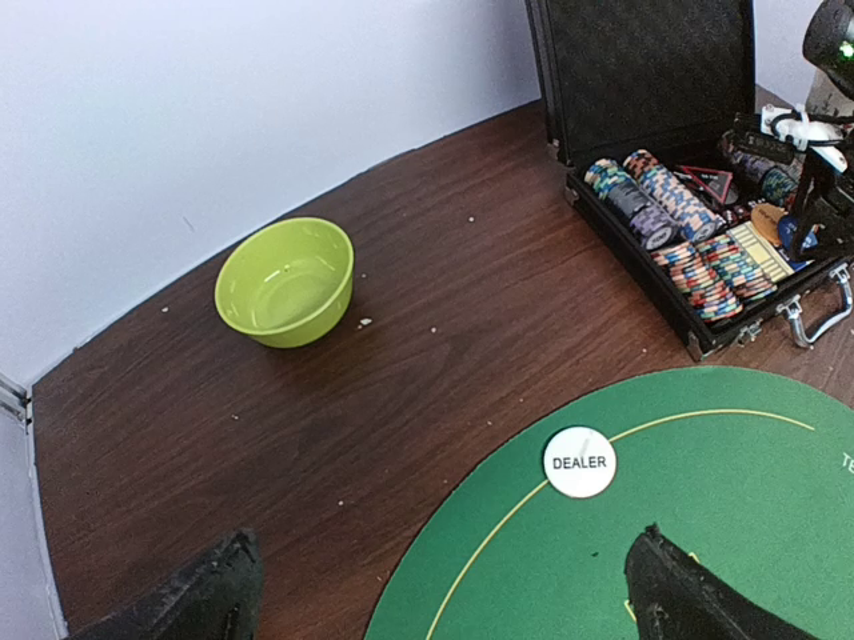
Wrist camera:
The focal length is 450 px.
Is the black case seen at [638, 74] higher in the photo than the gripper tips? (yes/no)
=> yes
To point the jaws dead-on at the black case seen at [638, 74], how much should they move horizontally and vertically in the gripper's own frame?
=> right by 185 mm; up by 165 mm
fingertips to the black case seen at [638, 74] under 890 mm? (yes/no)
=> yes
